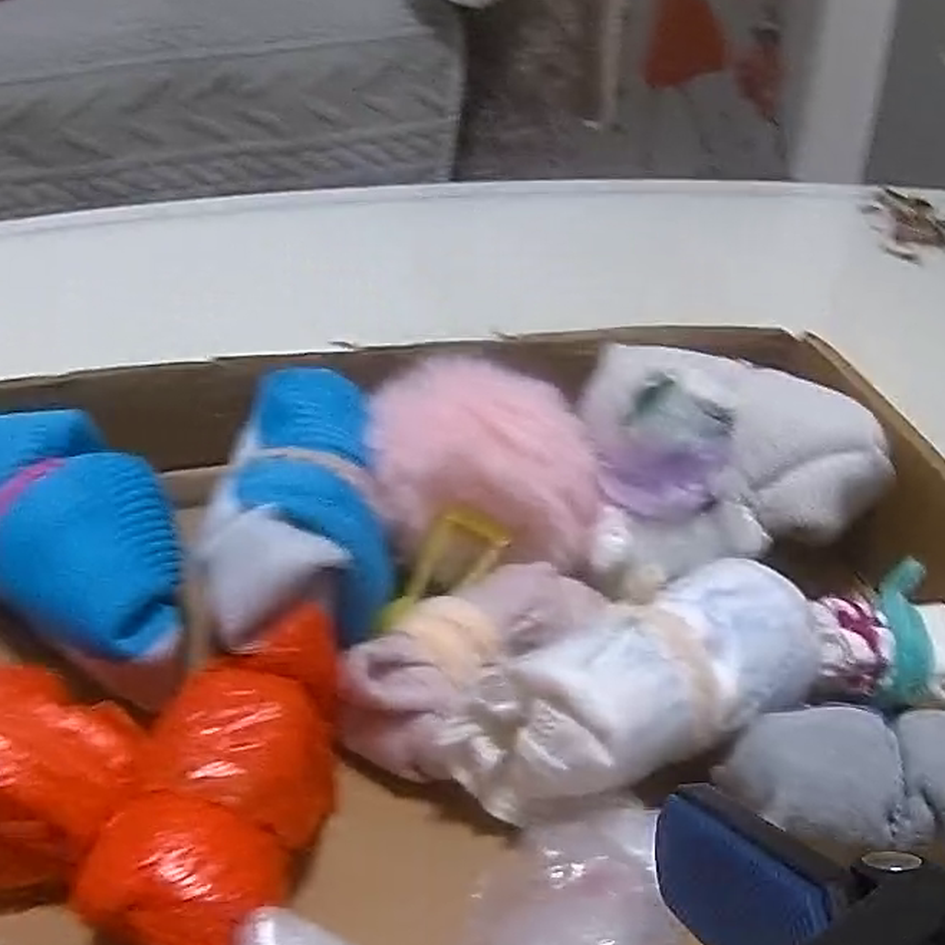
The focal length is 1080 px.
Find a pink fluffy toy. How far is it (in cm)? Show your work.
Pixel: (484, 438)
Edges: (371, 446), (595, 472)
Apparent span = sqrt((595 - 371)**2 + (472 - 446)**2) = 226 px
Physical span ~ 5.8 cm
Distance from the camera = focal length * physical span / apparent span = 1080 * 5.8 / 226 = 27.7 cm
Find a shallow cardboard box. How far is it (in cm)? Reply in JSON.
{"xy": [397, 866], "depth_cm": 22.9}
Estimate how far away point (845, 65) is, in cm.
142.9
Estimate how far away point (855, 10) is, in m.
1.371
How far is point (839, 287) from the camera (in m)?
0.471
